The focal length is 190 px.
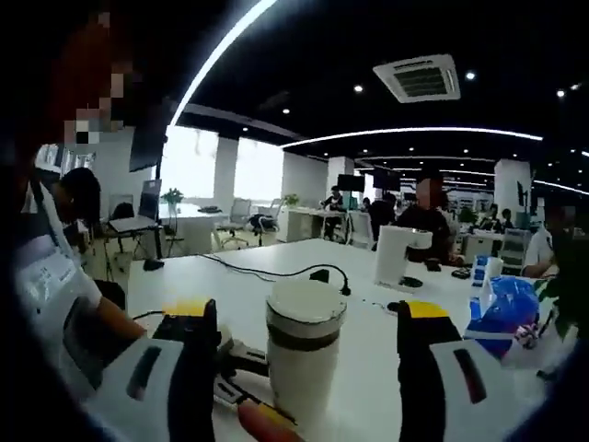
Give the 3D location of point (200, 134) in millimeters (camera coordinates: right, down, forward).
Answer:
(-2691, -2086, 4207)

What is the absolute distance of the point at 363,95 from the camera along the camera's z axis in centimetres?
287.3

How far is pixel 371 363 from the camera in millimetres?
273

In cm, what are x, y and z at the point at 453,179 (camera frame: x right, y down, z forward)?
(475.5, -115.5, 477.0)

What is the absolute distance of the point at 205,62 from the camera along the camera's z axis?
1.581 meters

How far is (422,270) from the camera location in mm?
797

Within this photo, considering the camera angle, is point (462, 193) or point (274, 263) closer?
point (274, 263)

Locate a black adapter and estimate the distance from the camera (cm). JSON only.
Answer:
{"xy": [320, 273], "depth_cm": 61.0}

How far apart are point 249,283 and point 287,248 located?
1.712ft

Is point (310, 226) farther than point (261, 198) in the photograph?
No

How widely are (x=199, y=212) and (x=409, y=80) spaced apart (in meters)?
3.356

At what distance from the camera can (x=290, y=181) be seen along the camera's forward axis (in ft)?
19.626

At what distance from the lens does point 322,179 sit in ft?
21.753

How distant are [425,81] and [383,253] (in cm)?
237.9

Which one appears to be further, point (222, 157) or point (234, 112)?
point (222, 157)

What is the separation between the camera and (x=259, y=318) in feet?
1.374

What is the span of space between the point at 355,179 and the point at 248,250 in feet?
12.267

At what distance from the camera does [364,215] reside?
95.72 inches

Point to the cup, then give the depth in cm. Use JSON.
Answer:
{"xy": [302, 368], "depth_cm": 11.7}
